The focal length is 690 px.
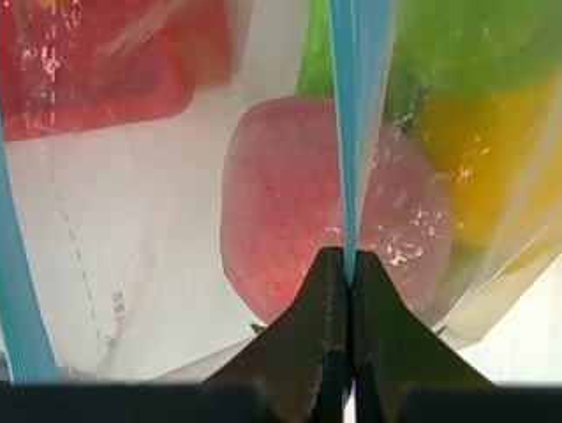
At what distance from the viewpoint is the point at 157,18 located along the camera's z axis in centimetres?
36.4

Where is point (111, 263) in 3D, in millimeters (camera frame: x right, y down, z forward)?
(-103, 32, 442)

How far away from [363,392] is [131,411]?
4.6cm

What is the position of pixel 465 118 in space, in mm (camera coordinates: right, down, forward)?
(59, -30, 216)

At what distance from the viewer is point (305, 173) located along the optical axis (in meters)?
0.198

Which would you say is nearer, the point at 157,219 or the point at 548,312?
the point at 548,312

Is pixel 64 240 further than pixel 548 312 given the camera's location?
Yes

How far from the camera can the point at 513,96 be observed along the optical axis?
0.215 metres

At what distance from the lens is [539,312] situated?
1.113ft

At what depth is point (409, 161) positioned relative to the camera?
205 millimetres

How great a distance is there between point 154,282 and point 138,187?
6.1cm

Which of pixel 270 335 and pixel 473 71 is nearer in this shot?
pixel 270 335

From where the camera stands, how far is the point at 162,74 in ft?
1.183

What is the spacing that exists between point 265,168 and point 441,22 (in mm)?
76

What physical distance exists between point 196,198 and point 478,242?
22.4 cm

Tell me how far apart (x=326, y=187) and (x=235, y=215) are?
0.030 metres

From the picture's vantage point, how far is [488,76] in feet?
0.707

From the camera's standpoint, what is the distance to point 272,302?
18.9 cm

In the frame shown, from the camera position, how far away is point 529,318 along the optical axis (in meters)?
0.342

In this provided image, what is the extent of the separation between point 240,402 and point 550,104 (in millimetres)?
208

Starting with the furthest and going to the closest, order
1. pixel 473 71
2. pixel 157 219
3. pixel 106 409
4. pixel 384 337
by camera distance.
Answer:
pixel 157 219 > pixel 473 71 > pixel 384 337 > pixel 106 409

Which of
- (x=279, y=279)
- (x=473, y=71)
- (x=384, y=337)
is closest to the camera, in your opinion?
(x=384, y=337)

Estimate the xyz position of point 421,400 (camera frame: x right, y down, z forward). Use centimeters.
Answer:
(0.7, 1.0, 3.5)
